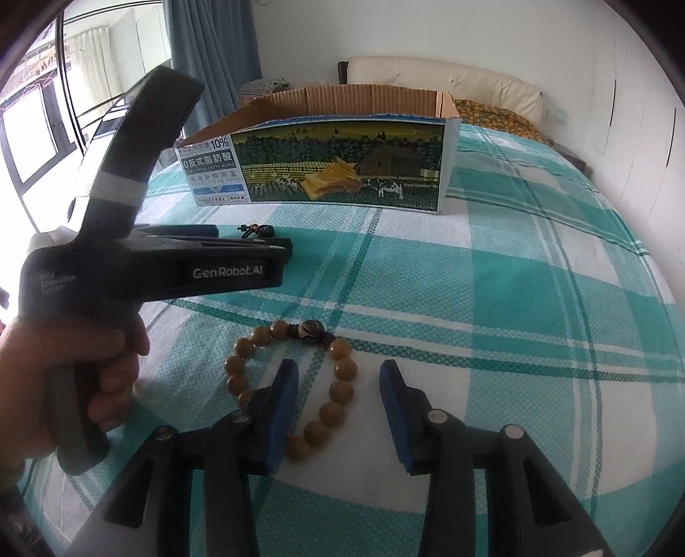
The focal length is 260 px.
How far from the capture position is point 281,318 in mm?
156

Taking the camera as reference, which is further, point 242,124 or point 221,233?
point 242,124

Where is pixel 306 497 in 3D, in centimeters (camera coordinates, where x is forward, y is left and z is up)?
(9.0, 1.4, -8.7)

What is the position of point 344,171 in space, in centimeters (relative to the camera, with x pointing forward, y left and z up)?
(20.4, -0.6, 10.5)

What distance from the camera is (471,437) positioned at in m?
0.07

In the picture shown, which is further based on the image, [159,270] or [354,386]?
[354,386]

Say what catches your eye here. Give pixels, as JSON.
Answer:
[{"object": "bead bracelet", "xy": [338, 385]}]

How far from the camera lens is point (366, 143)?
18.0 centimetres

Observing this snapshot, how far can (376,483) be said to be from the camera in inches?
3.62

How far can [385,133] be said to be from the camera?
0.17 meters

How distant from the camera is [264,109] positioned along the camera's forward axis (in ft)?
1.08

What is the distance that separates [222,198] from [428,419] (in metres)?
0.28

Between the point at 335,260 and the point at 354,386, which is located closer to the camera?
the point at 354,386

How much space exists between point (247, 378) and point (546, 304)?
0.20m

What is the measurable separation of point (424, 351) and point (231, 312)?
0.12m

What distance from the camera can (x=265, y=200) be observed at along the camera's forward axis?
0.814ft

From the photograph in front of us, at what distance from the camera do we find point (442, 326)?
141mm

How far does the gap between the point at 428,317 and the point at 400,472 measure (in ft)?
0.28
